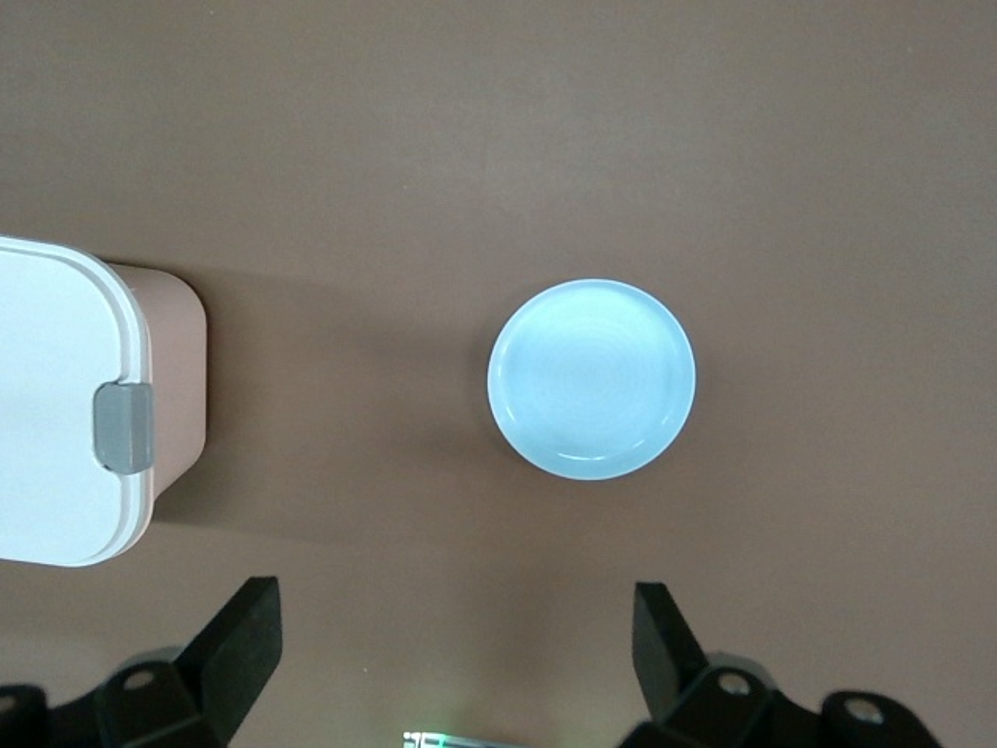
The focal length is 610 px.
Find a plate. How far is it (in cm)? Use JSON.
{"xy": [594, 365], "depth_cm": 54.4}
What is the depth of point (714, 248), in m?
0.518
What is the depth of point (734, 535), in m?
0.578
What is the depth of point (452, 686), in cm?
63.2
